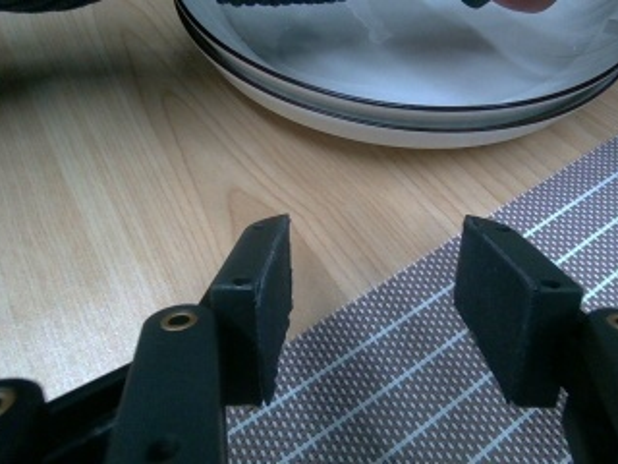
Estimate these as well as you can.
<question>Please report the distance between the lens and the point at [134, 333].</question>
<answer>0.121 metres</answer>
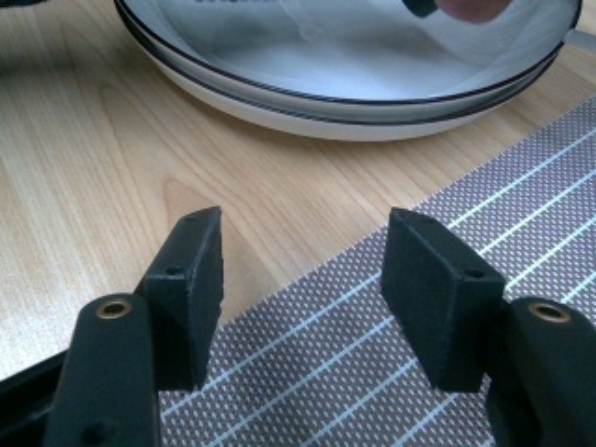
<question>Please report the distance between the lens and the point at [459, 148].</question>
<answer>0.162 metres</answer>
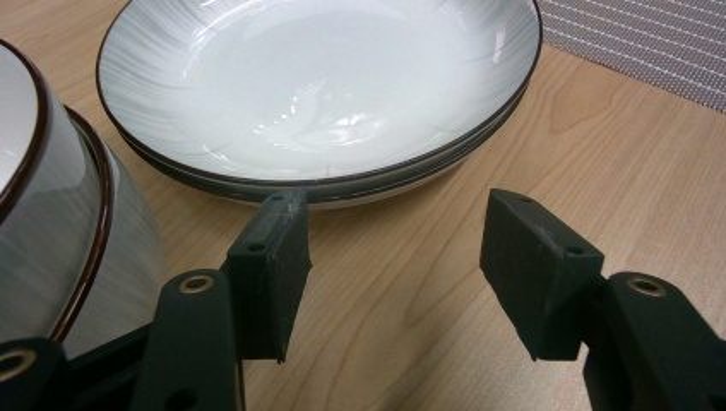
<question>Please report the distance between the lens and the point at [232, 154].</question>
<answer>0.145 metres</answer>
